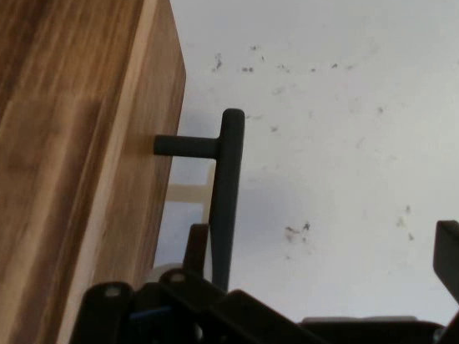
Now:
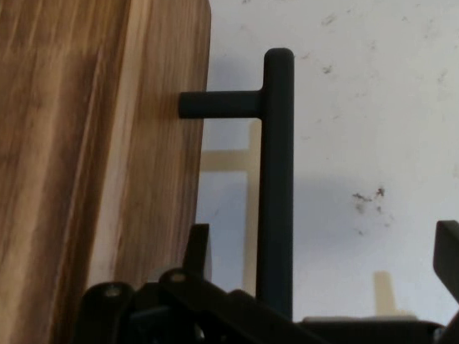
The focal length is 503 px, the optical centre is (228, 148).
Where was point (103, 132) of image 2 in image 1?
[100, 155]
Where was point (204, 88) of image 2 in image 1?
[175, 133]
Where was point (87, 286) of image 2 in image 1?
[79, 260]
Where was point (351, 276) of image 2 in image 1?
[278, 292]
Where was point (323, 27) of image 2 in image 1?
[273, 96]
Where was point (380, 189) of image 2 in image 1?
[307, 224]
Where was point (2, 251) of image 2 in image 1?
[22, 231]
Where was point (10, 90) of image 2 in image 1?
[35, 121]
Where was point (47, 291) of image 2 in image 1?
[53, 260]
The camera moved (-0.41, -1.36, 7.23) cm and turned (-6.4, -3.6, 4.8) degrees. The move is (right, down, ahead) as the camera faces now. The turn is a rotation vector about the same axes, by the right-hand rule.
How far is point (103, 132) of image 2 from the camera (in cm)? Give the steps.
Match in image 1: (100, 155)
Lens distortion: small
With the camera's turn undone = (100, 155) rotated by (6.4, 3.6, -4.8) degrees = (131, 108)
Shift in x = 131 - 103 = 28 px
Pixels from centre = 131 - 228 = -97 px
Depth = (focal length · move right - pixels from centre · move ahead) / shift = (503 · (-0.41) - (-97) · 7.23) / 28 = (-206.23 - (-701.31)) / 28 = 495.08 / 28 = 17.7 cm
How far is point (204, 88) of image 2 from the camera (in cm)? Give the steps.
Match in image 1: (175, 133)
Lens distortion: small
With the camera's turn undone = (175, 133) rotated by (6.4, 3.6, -4.8) degrees = (203, 80)
Shift in y = 80 - 88 = -8 px, too small to triangulate
Depth by eye ≈ 31.2 cm
